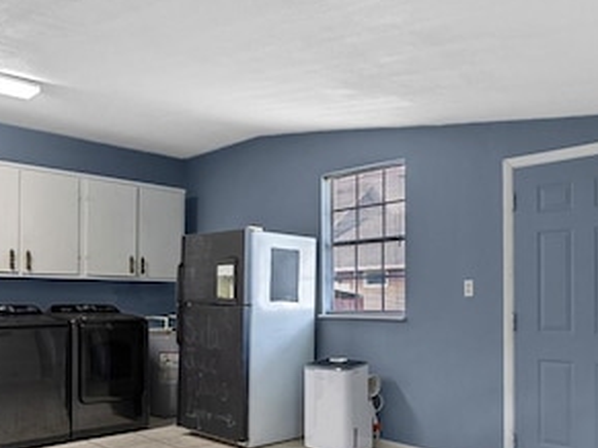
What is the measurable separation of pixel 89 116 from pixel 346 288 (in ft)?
8.52

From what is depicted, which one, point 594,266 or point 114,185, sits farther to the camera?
point 114,185

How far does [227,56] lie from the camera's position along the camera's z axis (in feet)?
11.7

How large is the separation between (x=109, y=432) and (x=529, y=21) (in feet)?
15.1

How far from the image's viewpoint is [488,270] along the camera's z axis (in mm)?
4241

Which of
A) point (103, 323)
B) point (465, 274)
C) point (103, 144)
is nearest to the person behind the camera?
point (465, 274)

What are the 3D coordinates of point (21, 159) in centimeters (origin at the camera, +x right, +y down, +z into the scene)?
(-252, -56, 578)

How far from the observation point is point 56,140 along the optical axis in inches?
238

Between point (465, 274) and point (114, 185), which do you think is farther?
point (114, 185)

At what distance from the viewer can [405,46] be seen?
3.11m

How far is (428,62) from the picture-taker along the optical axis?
10.8ft

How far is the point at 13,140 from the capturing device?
5.74 meters

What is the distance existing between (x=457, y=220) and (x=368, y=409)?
5.34ft

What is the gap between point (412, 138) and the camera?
15.8ft

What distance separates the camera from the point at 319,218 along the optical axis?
17.9 feet

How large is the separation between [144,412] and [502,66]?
423 cm

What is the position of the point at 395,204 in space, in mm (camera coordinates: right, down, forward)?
(805, -141, 4974)

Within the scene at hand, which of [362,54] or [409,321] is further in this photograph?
[409,321]

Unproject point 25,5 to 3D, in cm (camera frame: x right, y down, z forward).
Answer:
(-129, -102, 309)

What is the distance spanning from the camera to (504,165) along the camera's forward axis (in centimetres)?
424

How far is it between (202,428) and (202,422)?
0.05m

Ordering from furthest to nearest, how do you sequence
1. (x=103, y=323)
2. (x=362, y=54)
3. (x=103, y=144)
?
(x=103, y=144), (x=103, y=323), (x=362, y=54)

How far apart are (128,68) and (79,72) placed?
379 millimetres
